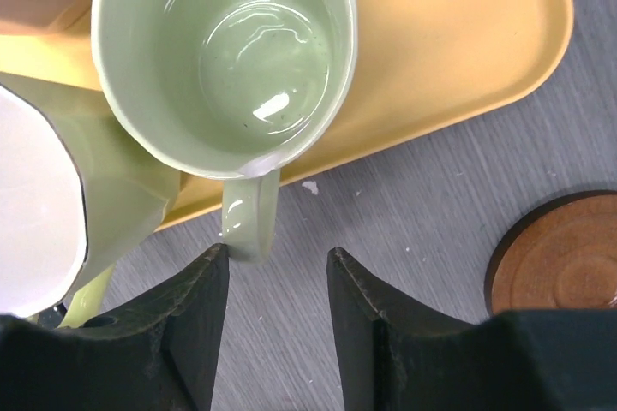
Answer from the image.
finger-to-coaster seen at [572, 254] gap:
16.9 cm
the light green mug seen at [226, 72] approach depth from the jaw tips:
9.6 cm
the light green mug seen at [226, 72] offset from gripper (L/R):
left: 2.7 cm
